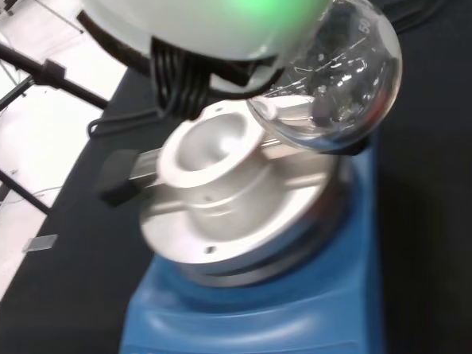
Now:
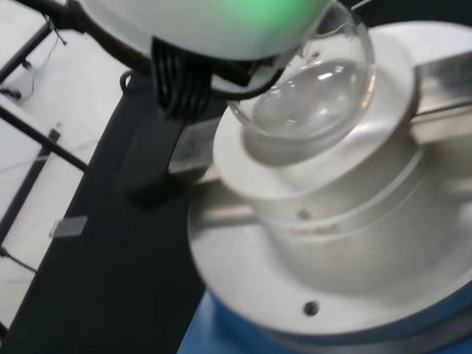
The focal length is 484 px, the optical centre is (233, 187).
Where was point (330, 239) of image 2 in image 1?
[224, 213]
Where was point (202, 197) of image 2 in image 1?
[150, 198]
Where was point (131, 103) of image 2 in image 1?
[97, 145]
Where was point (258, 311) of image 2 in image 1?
[181, 255]
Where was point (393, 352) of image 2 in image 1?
[256, 275]
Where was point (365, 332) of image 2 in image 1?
[237, 258]
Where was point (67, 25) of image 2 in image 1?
[45, 82]
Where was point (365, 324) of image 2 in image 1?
[237, 253]
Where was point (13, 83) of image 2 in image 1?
out of view
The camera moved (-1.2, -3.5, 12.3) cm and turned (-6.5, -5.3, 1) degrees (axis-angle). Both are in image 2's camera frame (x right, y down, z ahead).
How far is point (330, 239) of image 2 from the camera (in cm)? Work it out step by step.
In image 1: (224, 213)
Lens distortion: small
Corrected for the turn = (224, 213) rotated by (6.5, 5.3, -1) degrees = (269, 158)
Shift in y = 158 − 239 = -81 px
Pixels from centre = 158 − 187 = -29 px
Depth = (focal length × move down − pixels from centre × move ahead) / shift = (484 × (-3.5) − (-29) × 12.3) / (-81) = (-1694 − (-356.7)) / (-81) = -1337.3 / (-81) = 16.5 cm
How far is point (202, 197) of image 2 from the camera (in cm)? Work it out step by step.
In image 1: (150, 198)
Lens distortion: small
Corrected for the turn = (150, 198) rotated by (6.5, 5.3, -1) degrees = (195, 144)
Shift in y = 144 − 197 = -53 px
Pixels from centre = 144 − 187 = -43 px
Depth = (focal length × move down − pixels from centre × move ahead) / shift = (484 × (-3.5) − (-43) × 12.3) / (-53) = (-1694 − (-528.9)) / (-53) = -1165.1 / (-53) = 22.0 cm
